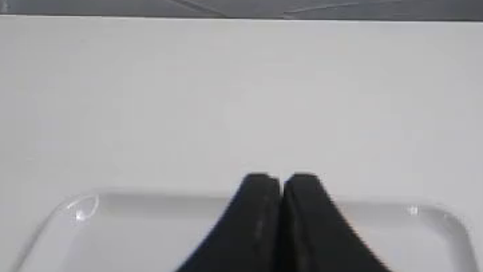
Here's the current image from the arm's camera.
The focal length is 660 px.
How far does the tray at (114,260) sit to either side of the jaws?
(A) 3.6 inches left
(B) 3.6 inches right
(A) 3.6 inches left
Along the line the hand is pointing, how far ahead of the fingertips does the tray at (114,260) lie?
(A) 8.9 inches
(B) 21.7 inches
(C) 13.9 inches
(A) 8.9 inches
